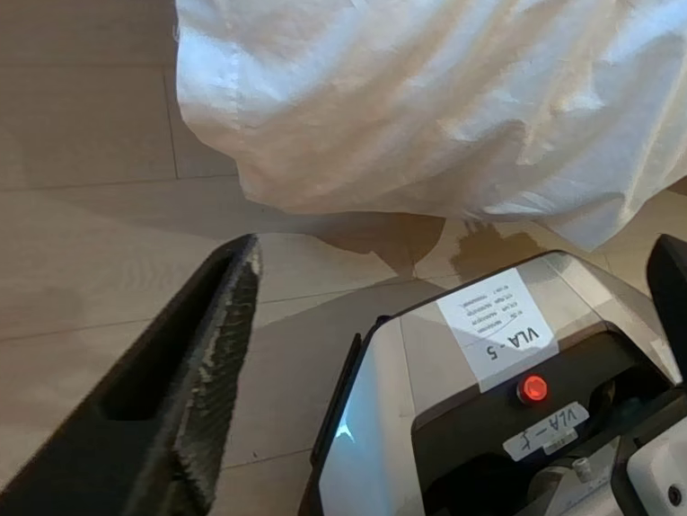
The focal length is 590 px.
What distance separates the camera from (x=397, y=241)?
85.6cm

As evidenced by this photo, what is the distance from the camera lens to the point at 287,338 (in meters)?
0.78

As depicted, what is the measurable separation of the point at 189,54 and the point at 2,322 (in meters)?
0.45

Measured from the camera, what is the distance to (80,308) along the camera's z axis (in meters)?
0.75

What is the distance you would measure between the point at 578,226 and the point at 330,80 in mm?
294

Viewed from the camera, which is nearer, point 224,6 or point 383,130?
point 224,6

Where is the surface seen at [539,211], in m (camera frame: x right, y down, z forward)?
(0.198, -0.047, 0.569)

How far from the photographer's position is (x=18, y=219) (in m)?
0.78

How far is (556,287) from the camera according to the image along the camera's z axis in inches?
23.82

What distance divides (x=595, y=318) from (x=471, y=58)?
31.8 cm

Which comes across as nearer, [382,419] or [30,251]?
[382,419]

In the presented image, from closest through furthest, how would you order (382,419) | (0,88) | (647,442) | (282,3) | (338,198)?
(647,442) → (282,3) → (382,419) → (338,198) → (0,88)

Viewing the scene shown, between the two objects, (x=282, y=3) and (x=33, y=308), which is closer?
(x=282, y=3)

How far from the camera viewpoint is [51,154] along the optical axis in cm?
82.3

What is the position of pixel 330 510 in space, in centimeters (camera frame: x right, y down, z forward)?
(-1.0, 21.3, 48.7)

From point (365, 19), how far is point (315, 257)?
0.45 meters

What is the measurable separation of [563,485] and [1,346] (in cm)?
65.1

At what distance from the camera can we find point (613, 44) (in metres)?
0.46

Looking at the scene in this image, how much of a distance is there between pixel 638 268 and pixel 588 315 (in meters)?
0.43

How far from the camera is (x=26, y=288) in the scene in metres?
0.75

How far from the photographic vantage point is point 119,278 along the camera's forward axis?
0.78m

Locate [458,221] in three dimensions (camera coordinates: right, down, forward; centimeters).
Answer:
(18.1, -5.7, 89.0)

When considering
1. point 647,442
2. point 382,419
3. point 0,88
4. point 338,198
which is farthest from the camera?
point 0,88
